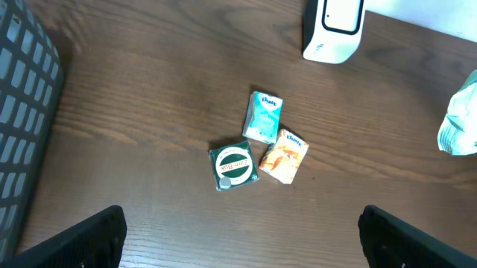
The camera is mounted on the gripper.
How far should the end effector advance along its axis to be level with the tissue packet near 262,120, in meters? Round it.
0.28 m more.
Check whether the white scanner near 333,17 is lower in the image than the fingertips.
No.
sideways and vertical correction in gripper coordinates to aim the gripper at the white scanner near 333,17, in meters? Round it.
The in-plane displacement from the gripper axis to the white scanner near 333,17 amounts to 0.15 m to the right and 0.07 m up.
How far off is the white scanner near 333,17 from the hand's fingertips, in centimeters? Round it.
Approximately 41 cm.
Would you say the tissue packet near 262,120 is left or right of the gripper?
It's right for the tissue packet near 262,120.
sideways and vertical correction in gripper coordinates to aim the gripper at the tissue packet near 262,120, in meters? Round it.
The gripper should go 0.03 m to the right and 0.07 m down.
